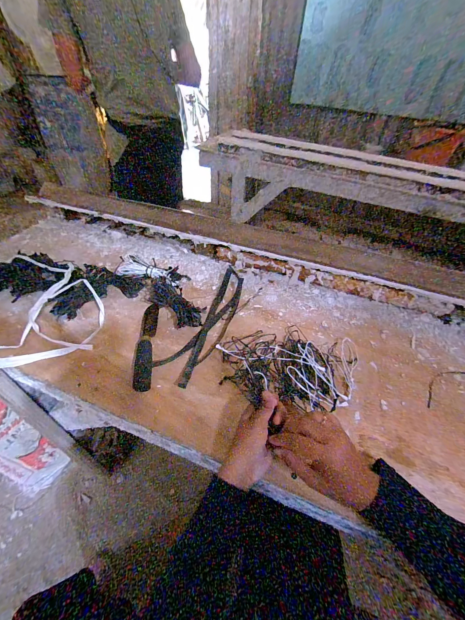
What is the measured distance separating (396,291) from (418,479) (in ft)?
1.244

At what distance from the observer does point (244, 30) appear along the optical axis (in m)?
1.613

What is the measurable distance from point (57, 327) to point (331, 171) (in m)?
1.317

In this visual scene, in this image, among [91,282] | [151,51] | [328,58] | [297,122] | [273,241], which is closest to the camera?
[91,282]

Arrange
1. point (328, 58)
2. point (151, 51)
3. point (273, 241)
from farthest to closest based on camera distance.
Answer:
point (328, 58)
point (151, 51)
point (273, 241)

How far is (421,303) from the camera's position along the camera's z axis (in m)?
0.582

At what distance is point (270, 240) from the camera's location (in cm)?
68.7

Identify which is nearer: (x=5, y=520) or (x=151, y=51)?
(x=5, y=520)

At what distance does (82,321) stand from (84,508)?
2.595 feet

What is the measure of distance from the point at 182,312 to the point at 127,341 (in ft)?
0.391

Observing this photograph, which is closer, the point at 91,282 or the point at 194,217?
the point at 91,282

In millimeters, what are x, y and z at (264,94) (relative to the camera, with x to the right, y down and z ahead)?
(223, -1498, 1865)

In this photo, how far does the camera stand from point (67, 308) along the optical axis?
0.505 m

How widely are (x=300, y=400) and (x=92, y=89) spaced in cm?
132.3

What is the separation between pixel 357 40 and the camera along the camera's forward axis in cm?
159.9

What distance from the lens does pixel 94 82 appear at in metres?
1.009

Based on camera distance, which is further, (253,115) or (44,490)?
(253,115)

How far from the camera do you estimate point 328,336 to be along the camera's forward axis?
1.758ft

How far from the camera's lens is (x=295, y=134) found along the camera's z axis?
2023 mm

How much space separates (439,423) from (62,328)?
683 mm

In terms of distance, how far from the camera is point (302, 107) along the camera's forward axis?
6.303 feet

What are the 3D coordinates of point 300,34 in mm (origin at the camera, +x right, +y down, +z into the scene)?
(414, -1684, 1652)

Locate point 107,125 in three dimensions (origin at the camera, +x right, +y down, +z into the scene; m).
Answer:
(-0.517, -0.758, 1.094)
